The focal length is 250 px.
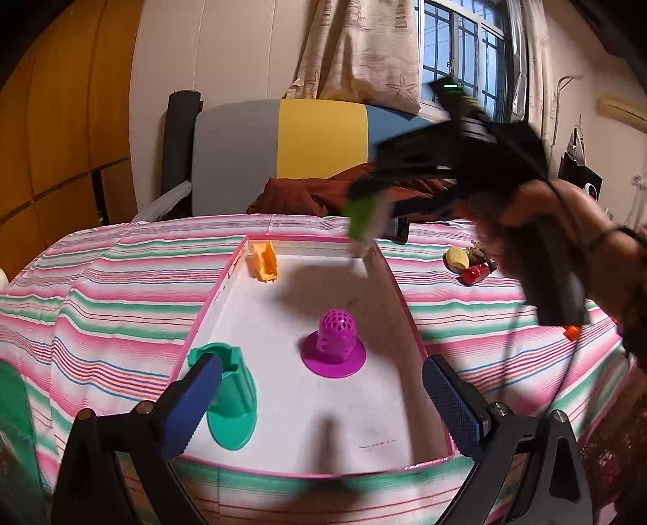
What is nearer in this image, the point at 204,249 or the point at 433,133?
the point at 433,133

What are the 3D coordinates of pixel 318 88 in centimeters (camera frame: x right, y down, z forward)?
(-1.6, -93.1, 93.1)

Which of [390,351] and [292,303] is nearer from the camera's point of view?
[390,351]

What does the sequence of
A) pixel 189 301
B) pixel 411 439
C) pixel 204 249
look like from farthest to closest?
1. pixel 204 249
2. pixel 189 301
3. pixel 411 439

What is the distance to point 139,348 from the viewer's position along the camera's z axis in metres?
0.196

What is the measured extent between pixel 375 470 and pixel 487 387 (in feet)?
0.437

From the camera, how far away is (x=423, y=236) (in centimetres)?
47.6

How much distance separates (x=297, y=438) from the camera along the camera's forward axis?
5.71 inches

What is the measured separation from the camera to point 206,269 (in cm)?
32.0

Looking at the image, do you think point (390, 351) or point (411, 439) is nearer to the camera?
point (411, 439)

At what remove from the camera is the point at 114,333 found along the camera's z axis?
0.672ft

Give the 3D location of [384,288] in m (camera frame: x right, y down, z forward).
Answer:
(0.074, 0.008, 0.287)

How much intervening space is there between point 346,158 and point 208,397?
3.389ft

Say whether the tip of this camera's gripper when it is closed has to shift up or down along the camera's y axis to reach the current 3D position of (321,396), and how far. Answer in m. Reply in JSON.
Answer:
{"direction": "down", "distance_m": 0.053}

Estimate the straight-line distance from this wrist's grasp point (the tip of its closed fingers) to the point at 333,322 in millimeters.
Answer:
56

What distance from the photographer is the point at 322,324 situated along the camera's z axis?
0.190 metres

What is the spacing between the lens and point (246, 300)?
264mm

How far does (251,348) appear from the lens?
0.210 meters

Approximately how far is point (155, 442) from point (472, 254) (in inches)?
18.67

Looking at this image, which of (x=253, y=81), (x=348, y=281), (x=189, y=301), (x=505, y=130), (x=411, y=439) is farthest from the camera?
(x=253, y=81)

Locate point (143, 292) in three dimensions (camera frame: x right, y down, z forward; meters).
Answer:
(-0.239, 0.015, 0.271)

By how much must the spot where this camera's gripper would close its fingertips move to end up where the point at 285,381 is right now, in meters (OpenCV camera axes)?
(-0.029, 0.045, 0.055)

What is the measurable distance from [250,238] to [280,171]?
70.7 centimetres

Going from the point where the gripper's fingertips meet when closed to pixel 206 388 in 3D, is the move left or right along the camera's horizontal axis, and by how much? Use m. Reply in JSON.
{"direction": "left", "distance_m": 0.050}

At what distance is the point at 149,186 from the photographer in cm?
109.3

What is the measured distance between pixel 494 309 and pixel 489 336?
0.224 feet

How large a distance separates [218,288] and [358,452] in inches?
7.88
